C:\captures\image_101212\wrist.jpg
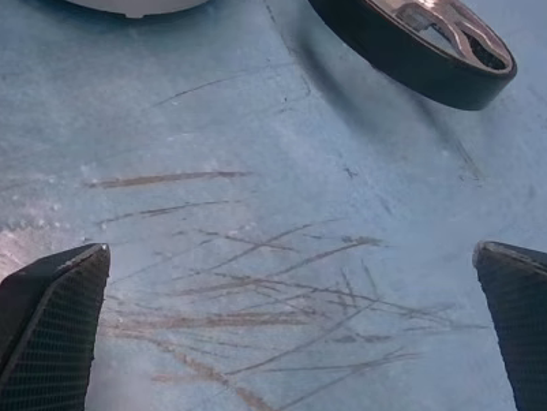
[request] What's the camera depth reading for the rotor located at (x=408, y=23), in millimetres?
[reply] The scene depth at the rotor located at (x=408, y=23) is 181mm.
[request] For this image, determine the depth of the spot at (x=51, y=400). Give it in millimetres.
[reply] The picture puts the spot at (x=51, y=400) at a depth of 73mm.
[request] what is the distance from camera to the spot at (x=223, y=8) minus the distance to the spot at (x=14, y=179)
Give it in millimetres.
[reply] Taking the spot at (x=14, y=179) as the reference, the spot at (x=223, y=8) is farther away by 62mm.
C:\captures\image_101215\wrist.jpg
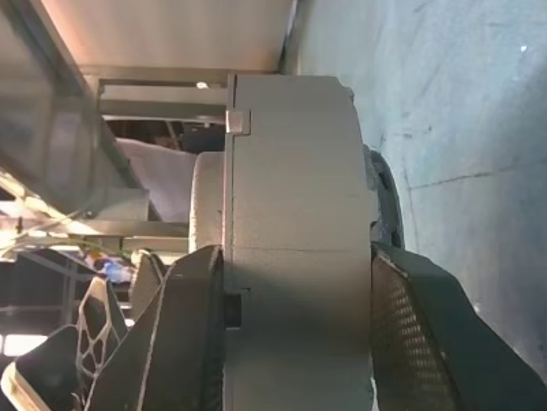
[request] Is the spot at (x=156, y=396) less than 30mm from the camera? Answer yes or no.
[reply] No
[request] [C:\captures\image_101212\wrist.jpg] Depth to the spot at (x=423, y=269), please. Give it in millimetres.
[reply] Seen from the camera, the spot at (x=423, y=269) lies at a depth of 173mm.
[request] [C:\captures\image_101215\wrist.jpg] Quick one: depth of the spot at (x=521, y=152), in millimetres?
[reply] Along the camera's viewing axis, the spot at (x=521, y=152) is 153mm out.
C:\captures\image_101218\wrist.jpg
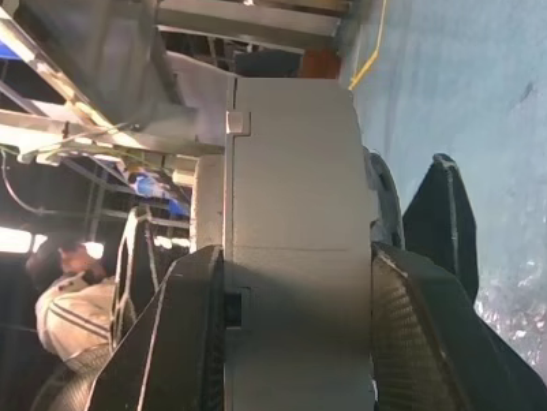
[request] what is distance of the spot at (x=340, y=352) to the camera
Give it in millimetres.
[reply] In camera coordinates, the spot at (x=340, y=352) has a depth of 92mm.
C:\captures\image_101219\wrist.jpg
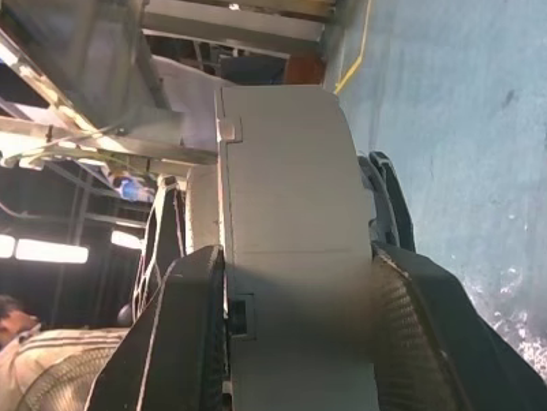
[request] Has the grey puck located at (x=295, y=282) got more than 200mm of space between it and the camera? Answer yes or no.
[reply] No
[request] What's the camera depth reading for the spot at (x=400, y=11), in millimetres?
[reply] As far as I can tell, the spot at (x=400, y=11) is 536mm from the camera.
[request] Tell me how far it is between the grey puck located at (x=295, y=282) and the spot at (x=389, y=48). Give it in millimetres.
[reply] The direct distance between the grey puck located at (x=295, y=282) and the spot at (x=389, y=48) works out to 509mm.
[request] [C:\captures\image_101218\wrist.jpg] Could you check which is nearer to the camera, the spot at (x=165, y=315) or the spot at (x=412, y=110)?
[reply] Comparing how far the spot at (x=165, y=315) and the spot at (x=412, y=110) are from the camera, the nearer is the spot at (x=165, y=315).
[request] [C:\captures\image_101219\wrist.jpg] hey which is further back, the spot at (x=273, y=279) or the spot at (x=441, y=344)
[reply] Of the spot at (x=273, y=279) and the spot at (x=441, y=344), the one sitting further away is the spot at (x=273, y=279).
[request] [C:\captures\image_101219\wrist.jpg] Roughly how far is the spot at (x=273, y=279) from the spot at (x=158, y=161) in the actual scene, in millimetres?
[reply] distance from the spot at (x=273, y=279) to the spot at (x=158, y=161) is roughly 899mm
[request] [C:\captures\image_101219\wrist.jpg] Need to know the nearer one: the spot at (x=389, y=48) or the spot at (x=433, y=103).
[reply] Between the spot at (x=389, y=48) and the spot at (x=433, y=103), the lens is nearest to the spot at (x=433, y=103).
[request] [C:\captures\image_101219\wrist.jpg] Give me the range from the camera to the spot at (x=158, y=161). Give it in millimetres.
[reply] The camera sees the spot at (x=158, y=161) at a depth of 960mm.
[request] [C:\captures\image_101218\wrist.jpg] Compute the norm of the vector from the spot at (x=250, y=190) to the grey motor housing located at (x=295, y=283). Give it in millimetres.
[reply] The spot at (x=250, y=190) and the grey motor housing located at (x=295, y=283) sit about 18mm from each other.
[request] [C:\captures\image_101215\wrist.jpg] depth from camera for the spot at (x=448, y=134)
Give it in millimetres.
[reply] The range from the camera to the spot at (x=448, y=134) is 205mm.
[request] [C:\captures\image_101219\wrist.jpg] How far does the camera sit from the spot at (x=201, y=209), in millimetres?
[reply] The scene depth at the spot at (x=201, y=209) is 124mm.
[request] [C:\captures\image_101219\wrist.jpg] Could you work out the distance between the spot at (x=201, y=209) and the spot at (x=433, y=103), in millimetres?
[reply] A straight line from the spot at (x=201, y=209) to the spot at (x=433, y=103) would be 296mm long.
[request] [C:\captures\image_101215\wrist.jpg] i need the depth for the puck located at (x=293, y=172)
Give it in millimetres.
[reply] Looking through the camera, the puck located at (x=293, y=172) is about 96mm away.
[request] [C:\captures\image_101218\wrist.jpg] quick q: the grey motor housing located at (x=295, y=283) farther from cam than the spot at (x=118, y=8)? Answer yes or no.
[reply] No
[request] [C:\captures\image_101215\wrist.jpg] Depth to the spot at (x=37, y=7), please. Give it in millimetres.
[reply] The camera sees the spot at (x=37, y=7) at a depth of 766mm.
